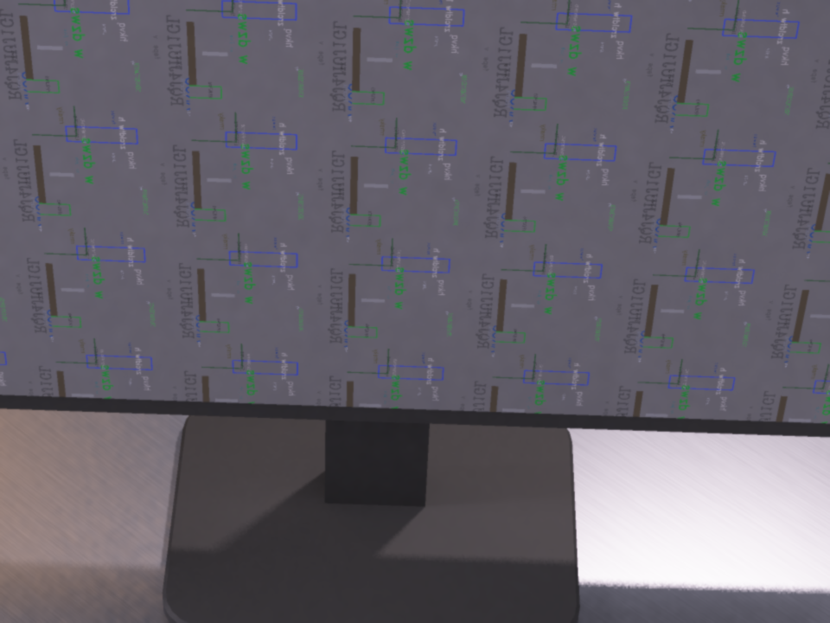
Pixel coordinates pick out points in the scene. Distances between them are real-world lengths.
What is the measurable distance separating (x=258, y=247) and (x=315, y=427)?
207 mm

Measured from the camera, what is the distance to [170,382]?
1181 mm

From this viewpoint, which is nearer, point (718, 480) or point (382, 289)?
point (382, 289)

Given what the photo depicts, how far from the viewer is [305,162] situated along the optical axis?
1079 mm

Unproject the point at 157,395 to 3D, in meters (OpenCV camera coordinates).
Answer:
(-0.133, 0.043, 1.188)

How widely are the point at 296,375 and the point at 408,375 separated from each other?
0.057 metres

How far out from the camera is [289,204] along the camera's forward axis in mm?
1098

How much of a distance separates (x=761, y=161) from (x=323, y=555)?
33.0cm

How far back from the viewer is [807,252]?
43.82 inches

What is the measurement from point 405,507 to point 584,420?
123mm

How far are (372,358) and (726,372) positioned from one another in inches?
7.09

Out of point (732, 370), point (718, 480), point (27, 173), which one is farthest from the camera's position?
point (718, 480)

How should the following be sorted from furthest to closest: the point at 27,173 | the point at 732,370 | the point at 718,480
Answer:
the point at 718,480 > the point at 732,370 > the point at 27,173

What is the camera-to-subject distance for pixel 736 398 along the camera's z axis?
3.880 feet

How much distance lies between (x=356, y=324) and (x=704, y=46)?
236 millimetres

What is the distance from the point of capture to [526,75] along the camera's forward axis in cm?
104.2

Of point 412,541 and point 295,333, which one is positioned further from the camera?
point 412,541

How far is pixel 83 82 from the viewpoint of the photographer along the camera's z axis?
1049 millimetres

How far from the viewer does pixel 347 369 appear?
117.3 cm

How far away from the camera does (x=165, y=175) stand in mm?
1086

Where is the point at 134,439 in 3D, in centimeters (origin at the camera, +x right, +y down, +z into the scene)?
(-15.9, 7.2, 130.2)

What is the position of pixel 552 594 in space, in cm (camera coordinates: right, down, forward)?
(7.2, 14.9, 121.6)
